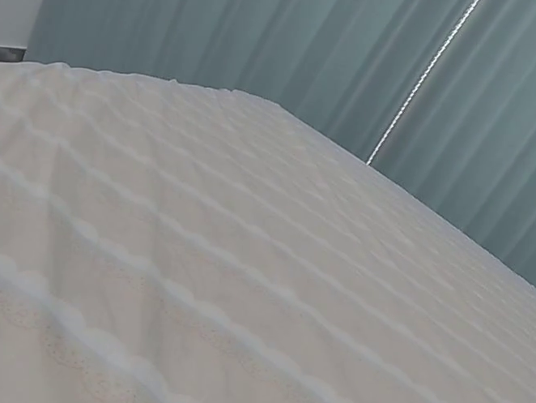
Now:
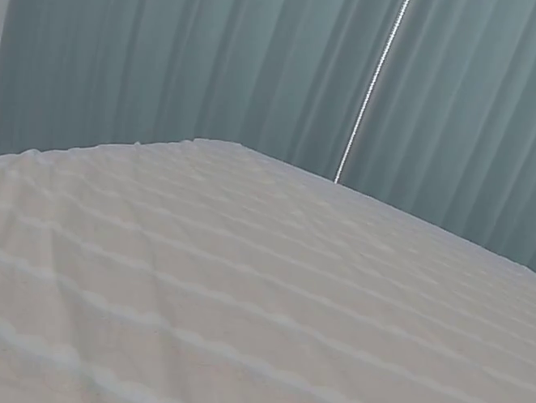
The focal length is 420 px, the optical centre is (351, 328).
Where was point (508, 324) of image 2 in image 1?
[515, 347]
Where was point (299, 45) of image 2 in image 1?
[360, 19]
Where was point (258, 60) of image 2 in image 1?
[315, 26]
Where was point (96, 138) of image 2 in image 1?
[135, 71]
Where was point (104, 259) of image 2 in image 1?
[106, 188]
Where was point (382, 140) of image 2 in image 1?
[423, 133]
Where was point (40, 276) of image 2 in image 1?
[32, 192]
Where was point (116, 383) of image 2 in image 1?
[84, 328]
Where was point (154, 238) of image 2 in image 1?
[166, 179]
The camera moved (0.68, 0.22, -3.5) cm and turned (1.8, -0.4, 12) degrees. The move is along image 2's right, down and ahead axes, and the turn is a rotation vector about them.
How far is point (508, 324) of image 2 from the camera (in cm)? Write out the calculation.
Match in image 1: (515, 347)
Lens distortion: too large to triangulate
Estimated depth ≈ 63.6 cm
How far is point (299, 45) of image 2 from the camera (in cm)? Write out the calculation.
Match in image 1: (360, 19)
Lens distortion: too large to triangulate
Estimated depth ≈ 127.0 cm
